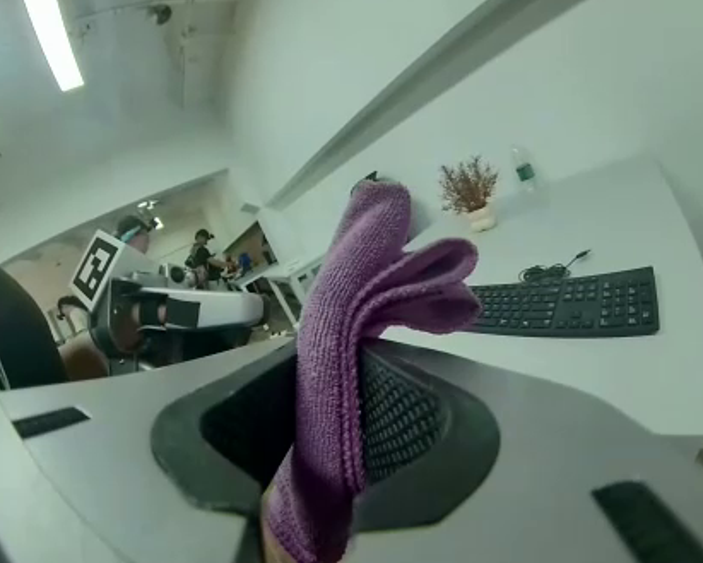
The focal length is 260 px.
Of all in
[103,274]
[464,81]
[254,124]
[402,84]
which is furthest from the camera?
[254,124]

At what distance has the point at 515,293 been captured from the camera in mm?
454

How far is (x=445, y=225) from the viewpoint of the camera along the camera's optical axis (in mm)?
1221

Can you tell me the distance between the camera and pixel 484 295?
0.51 metres

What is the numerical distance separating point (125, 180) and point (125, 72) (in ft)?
4.29

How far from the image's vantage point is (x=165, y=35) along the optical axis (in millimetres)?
1337

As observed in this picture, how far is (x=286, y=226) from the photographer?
3.28 metres

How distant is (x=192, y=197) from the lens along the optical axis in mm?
3831

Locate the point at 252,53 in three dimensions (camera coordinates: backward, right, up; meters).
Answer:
(-1.613, -0.884, 1.985)

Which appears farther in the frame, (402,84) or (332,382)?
(402,84)

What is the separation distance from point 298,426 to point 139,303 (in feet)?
0.61

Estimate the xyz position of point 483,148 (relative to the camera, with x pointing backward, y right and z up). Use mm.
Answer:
(-1032, 633, 587)

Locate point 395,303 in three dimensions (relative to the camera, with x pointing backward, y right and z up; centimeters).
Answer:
(-10.1, 1.7, -0.9)

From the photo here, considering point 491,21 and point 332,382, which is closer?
point 332,382

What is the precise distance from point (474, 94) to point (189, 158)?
3.31 meters

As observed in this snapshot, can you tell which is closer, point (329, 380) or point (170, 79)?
point (329, 380)

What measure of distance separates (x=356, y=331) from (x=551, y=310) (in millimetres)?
424

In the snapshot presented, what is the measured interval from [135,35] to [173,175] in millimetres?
1722

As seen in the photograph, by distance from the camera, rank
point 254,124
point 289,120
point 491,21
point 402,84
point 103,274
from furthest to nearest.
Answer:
point 254,124, point 289,120, point 402,84, point 491,21, point 103,274

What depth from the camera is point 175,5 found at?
3.387 ft

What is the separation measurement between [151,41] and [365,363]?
3145 millimetres

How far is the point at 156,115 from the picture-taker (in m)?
2.37

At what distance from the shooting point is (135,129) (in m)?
2.27
